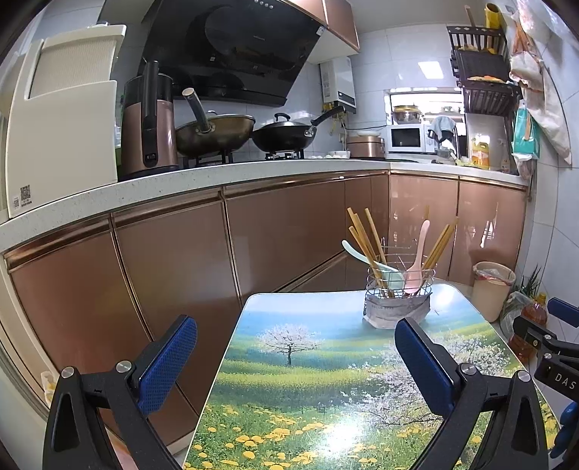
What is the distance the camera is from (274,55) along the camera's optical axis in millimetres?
911

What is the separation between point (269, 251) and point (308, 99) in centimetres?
135.6

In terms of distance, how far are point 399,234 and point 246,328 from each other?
4.002ft

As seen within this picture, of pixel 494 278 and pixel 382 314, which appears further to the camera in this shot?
pixel 494 278

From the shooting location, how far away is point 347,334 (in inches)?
17.03

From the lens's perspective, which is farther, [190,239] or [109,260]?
[190,239]

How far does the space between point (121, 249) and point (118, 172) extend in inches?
7.89

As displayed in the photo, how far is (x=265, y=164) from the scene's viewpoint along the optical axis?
58.1 cm

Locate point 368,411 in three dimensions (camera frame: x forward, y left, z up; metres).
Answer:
(0.254, -0.115, -0.254)

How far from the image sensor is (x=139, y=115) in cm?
36.9

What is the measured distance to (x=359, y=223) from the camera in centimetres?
42.9

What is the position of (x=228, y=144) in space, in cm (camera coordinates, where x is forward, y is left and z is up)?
(73.4, 20.5, 30.8)

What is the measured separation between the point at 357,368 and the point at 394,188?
1.232 meters

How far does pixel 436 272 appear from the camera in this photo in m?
1.249

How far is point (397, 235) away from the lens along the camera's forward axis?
1.387m

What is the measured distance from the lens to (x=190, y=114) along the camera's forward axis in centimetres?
91.2

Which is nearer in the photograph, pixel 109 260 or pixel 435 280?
pixel 109 260

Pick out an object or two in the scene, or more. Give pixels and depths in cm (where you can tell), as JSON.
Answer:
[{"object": "pink spoon", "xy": [418, 256]}, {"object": "small table", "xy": [310, 388], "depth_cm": 31.3}, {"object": "wire utensil holder", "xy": [399, 284]}]
